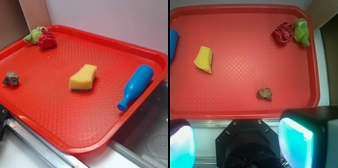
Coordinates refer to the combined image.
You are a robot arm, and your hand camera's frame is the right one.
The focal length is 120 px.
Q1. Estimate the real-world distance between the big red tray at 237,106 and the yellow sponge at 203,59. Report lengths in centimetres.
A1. distance from the big red tray at 237,106 to the yellow sponge at 203,59 is roughly 13.9 cm

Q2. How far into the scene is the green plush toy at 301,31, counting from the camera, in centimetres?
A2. The distance from the camera to the green plush toy at 301,31 is 27.6 cm.

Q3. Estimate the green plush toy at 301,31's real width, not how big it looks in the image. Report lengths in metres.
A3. The width across the green plush toy at 301,31 works out to 0.034 m.

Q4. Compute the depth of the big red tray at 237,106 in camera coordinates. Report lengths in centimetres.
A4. In this image, the depth of the big red tray at 237,106 is roughly 28.8 cm.

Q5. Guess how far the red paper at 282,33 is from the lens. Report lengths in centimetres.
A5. The range from the camera to the red paper at 282,33 is 27.5 cm.

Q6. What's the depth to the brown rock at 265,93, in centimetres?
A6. The distance from the camera to the brown rock at 265,93 is 27.3 cm.

